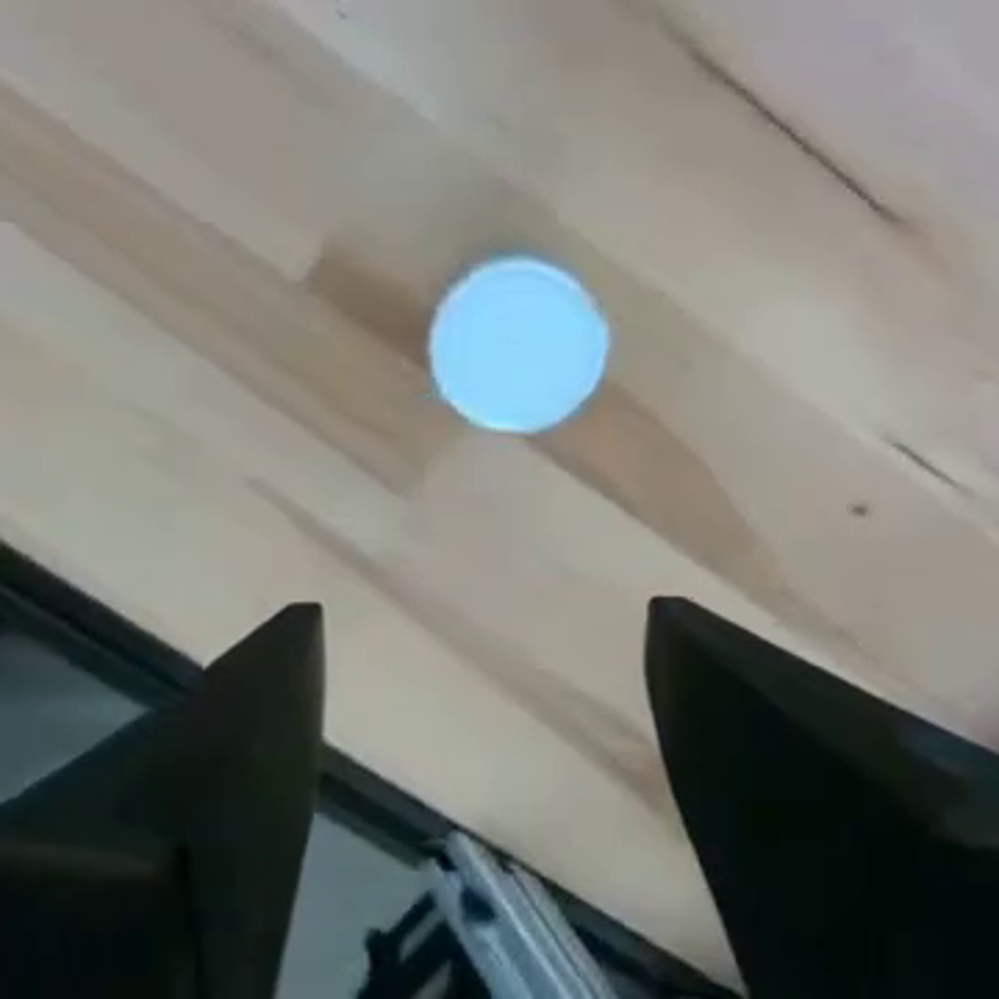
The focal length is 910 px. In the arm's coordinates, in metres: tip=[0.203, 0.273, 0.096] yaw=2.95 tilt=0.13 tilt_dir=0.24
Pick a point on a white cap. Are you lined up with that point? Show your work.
White cap: at (520, 328)
Spot straight below the gripper: (520, 390)
Offset right in the image ~ 0.000 m
Offset up in the image ~ 0.027 m
Image right, in the arm's axes = (cos(yaw), sin(yaw)) = (cos(2.95), sin(2.95)) = (-0.982, 0.190)
Image up, in the arm's axes = (-sin(yaw), cos(yaw)) = (-0.190, -0.982)
Move = offset right * image right + offset up * image up = 0.000 * (-0.982, 0.190) + 0.027 * (-0.190, -0.982) = (-0.005, -0.027) m
Goal = tip + move = (0.203, 0.273) + (-0.005, -0.027) = (0.198, 0.246) m
Length of the move = sqrt((-0.005)**2 + (-0.027)**2) = 0.027 m
Lined up (within 0.02 m)? 0.027 >= 0.02, so no
